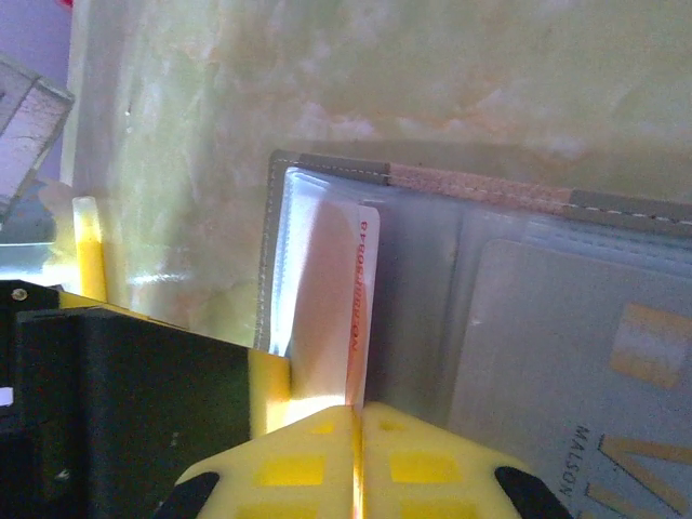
[INFO] the card holder located at x=422, y=270 range from camera: 11 centimeters
[INFO] depth at the pale card located at x=337, y=281: 13 centimeters
[INFO] larger camera distance point x=201, y=149 or the blue-grey card located at x=562, y=357: Point x=201, y=149
[INFO] far object point x=245, y=209 vs point x=515, y=184: Point x=245, y=209
[INFO] point x=573, y=309 depth value: 8 centimeters
[INFO] sensor-to-point x=597, y=271 distance: 8 centimeters
